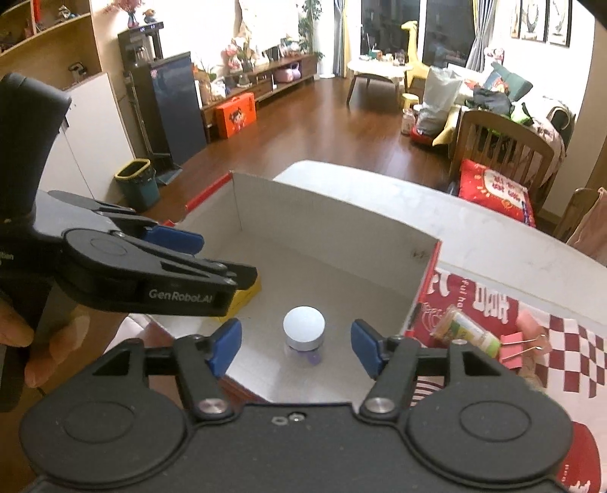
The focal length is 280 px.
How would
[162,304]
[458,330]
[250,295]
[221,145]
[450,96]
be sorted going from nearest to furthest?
[162,304] < [458,330] < [250,295] < [450,96] < [221,145]

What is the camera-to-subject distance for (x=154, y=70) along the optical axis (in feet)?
4.817

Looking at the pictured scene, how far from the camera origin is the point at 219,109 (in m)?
2.194

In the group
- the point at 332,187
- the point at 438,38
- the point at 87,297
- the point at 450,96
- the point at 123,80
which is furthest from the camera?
the point at 438,38

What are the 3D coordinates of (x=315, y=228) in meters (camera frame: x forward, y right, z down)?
(0.358, 0.022, -0.039)

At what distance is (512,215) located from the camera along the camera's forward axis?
0.776 meters

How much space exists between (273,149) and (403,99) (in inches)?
76.90

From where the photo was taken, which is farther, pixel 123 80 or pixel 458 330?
pixel 123 80

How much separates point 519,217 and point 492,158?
0.817m

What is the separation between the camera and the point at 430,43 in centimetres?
311.4

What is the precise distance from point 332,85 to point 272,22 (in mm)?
1374

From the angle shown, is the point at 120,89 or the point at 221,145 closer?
the point at 120,89

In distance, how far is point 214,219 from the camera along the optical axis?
371mm

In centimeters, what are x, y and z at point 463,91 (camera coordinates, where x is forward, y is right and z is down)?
(177.6, 140.0, -141.8)

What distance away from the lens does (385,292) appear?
1.155 ft

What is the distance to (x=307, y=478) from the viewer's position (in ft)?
0.123

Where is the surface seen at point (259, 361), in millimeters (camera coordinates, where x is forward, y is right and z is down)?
(300, -43, 114)

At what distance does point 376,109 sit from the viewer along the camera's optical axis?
2875 millimetres

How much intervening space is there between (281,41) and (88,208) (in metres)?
3.986

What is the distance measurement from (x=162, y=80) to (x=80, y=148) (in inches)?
31.00

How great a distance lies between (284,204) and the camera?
36.0 cm

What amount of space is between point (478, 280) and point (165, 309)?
411mm
